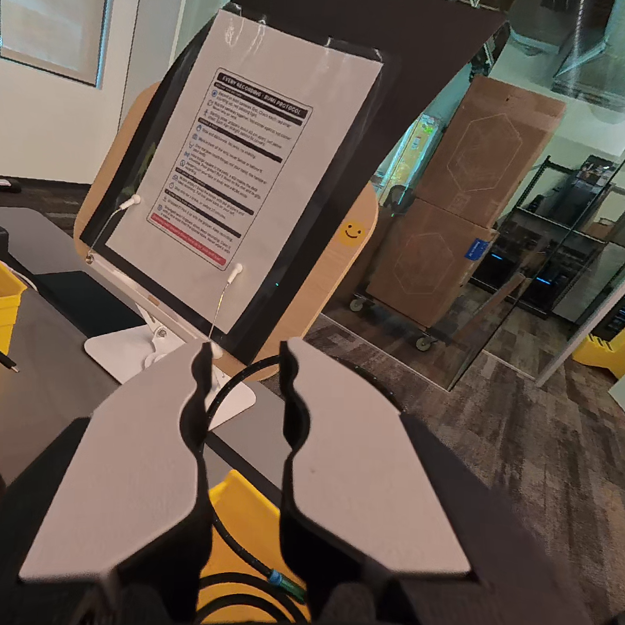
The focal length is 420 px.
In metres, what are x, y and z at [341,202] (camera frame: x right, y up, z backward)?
(0.023, 0.099, -0.414)

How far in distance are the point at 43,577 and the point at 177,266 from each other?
428 millimetres

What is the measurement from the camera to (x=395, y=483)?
78 mm

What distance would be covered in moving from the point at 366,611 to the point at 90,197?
572 mm

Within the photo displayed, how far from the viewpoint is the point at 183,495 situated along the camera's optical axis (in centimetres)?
6.9

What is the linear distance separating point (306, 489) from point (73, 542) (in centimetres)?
4.1

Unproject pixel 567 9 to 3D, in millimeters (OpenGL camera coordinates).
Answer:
(2706, 3259, -5559)

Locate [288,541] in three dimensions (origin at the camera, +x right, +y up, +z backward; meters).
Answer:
(-0.005, -0.042, -0.071)

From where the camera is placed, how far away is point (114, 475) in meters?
0.071

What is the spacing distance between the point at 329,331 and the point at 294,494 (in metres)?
2.803

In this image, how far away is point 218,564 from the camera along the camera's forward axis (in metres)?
0.336

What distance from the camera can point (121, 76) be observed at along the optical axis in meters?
3.238

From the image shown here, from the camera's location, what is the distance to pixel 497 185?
284.4cm

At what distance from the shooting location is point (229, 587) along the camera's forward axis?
314 mm

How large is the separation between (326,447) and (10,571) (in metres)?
0.059

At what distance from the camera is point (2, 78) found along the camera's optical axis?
254.4cm

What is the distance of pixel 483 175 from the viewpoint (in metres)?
2.866

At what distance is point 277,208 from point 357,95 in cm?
11.9
